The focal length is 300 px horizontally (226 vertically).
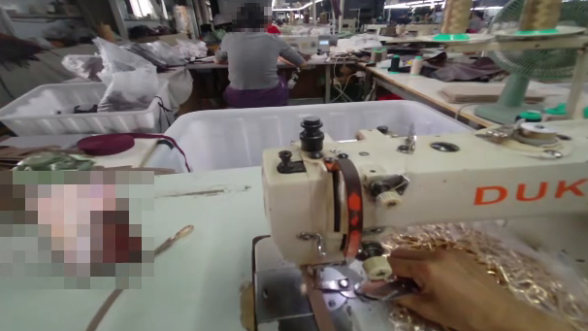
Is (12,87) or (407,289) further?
(12,87)

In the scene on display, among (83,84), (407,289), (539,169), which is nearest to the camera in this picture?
(539,169)

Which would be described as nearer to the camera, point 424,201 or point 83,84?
point 424,201

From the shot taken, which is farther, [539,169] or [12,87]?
[12,87]

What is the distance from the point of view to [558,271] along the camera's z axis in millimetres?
335

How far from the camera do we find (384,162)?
0.745 feet

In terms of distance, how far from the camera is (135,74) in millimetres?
1492

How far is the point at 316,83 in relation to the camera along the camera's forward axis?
2.47 meters

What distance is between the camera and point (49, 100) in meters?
1.55

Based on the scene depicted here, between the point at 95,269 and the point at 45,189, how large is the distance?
0.13m

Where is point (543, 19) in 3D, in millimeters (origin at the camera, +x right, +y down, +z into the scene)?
(408, -316, 436)

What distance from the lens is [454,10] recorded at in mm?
449

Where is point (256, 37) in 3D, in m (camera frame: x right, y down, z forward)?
(-0.209, -0.940, 1.525)

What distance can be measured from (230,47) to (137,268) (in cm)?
164.5

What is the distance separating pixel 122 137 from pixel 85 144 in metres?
0.09

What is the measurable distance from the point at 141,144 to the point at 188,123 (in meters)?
0.28

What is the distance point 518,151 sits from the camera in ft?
0.77

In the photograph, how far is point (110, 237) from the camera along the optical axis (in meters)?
0.36

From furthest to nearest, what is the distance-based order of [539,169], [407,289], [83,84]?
[83,84], [407,289], [539,169]

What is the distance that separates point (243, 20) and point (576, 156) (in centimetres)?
202.0

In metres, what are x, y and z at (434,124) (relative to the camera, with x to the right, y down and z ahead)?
(0.511, -0.201, 1.063)

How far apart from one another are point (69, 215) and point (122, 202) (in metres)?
0.05

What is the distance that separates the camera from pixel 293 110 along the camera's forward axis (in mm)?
1181
